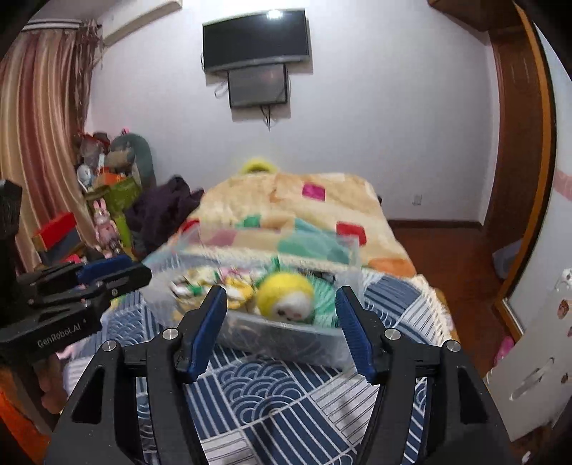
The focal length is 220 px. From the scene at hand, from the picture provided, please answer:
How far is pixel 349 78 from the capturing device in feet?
3.78

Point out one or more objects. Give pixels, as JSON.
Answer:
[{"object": "TV", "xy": [256, 39]}, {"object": "clear plastic bin", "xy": [286, 343]}]

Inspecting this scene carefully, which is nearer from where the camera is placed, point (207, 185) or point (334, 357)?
point (334, 357)

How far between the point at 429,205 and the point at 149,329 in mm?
1992

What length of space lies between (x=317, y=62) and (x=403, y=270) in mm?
1422

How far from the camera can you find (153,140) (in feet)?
4.82

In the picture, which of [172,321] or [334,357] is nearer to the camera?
[334,357]

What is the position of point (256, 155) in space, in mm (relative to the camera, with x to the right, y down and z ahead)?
(-165, -591, 1508)

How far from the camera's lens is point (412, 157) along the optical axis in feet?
4.54

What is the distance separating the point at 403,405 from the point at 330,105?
1.58m

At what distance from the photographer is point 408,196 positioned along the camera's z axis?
5.070 ft

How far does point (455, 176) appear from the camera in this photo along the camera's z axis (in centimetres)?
138.3

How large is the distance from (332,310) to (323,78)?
1.53 meters

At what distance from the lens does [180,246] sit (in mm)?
305

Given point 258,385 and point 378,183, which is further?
point 378,183

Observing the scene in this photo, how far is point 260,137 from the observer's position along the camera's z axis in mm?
1439

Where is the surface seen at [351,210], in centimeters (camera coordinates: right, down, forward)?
(23.8, -9.2, 70.7)

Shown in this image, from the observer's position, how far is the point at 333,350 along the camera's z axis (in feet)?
0.59
